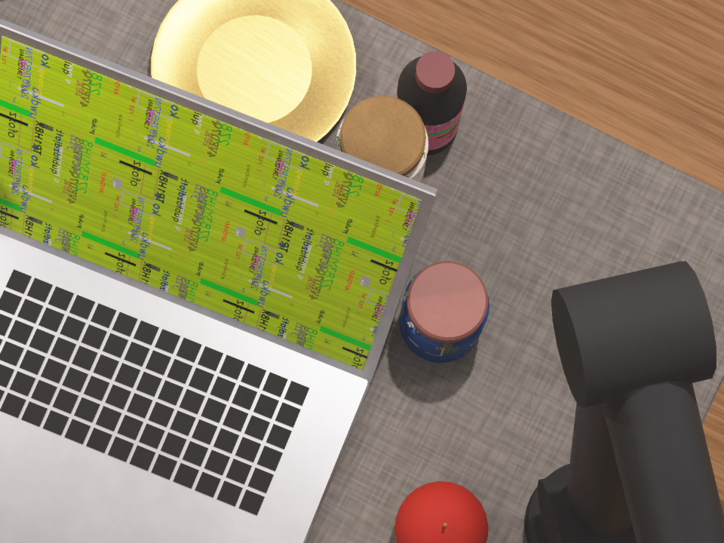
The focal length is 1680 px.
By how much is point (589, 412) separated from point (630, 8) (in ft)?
4.037

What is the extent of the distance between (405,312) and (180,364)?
0.194m

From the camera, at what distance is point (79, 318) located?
1378 millimetres

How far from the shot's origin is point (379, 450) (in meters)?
1.370

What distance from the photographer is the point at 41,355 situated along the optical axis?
136.9 centimetres

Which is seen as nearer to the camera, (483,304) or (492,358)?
(483,304)

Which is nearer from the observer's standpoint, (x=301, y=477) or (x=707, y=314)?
(x=707, y=314)

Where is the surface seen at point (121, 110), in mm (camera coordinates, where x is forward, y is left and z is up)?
(1258, 180, 120)

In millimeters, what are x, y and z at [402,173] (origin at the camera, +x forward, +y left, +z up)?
(1289, -31, 75)

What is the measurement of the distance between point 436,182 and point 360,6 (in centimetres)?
83.6

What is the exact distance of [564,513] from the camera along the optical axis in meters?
1.231

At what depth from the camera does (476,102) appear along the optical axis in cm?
143.7

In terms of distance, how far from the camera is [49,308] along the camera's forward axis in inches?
54.25

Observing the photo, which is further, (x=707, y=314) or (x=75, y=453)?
(x=75, y=453)

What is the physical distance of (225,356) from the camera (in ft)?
4.504

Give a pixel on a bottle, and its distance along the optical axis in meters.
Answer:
(434, 96), 1.312 meters

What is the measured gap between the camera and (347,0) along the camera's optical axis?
221.0 centimetres

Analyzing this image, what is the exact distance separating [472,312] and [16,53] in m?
0.396

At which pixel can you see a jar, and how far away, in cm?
(443, 311), 129.8 cm
